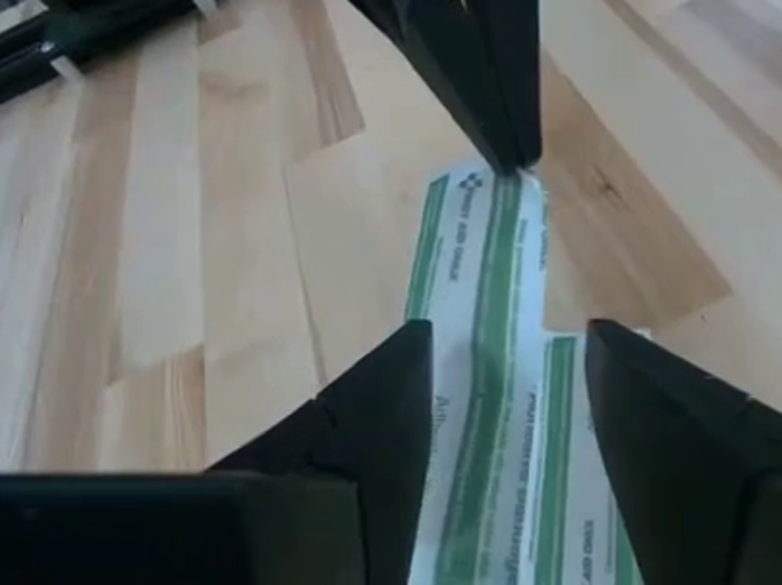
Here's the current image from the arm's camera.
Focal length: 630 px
For the pale-green strip at (427, 240), what's the left/right correction for the gripper, in m? Digits only. Use signs: + is right.
Answer: -0.017
Tell me how much farther the gripper must advance to line up with the pale-green strip at (427, 240). Give it in m. Digits only.
Answer: 0.035
